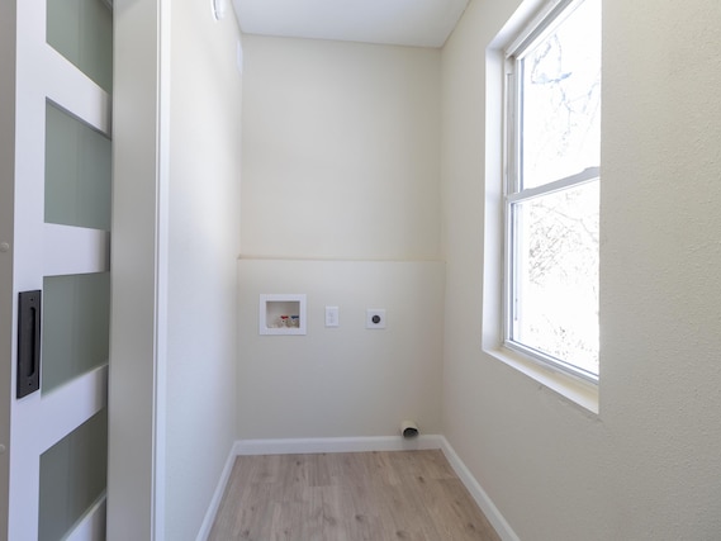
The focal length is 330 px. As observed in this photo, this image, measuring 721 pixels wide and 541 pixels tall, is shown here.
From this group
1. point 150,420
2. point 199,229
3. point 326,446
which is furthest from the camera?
point 326,446

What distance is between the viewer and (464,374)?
1934mm

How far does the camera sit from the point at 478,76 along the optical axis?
72.1 inches

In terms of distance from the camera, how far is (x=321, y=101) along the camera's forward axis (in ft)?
7.32

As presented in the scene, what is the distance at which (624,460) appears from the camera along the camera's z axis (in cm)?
93

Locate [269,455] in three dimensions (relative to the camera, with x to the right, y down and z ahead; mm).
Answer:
(-595, 1189, 2087)

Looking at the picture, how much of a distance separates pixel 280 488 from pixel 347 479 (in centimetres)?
38

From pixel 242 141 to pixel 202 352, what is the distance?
1441 millimetres

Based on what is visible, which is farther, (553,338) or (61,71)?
(553,338)

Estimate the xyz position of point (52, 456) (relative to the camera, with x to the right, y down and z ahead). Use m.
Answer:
(-0.74, 0.44, 0.75)

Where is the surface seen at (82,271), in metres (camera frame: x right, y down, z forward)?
(-0.73, 0.00, 0.82)

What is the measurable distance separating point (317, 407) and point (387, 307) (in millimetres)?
802

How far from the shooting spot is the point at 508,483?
4.84 feet

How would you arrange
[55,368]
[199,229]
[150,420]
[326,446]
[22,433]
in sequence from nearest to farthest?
[22,433], [55,368], [150,420], [199,229], [326,446]

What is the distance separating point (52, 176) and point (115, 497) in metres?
0.90

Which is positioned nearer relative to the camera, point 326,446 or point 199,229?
point 199,229

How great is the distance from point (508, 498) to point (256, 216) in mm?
2049

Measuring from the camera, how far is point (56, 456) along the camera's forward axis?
76cm

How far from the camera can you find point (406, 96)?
2.31m

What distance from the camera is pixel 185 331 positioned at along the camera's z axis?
1212mm

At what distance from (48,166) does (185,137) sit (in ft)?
1.77

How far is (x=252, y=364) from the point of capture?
2102mm

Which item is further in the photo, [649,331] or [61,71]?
[649,331]
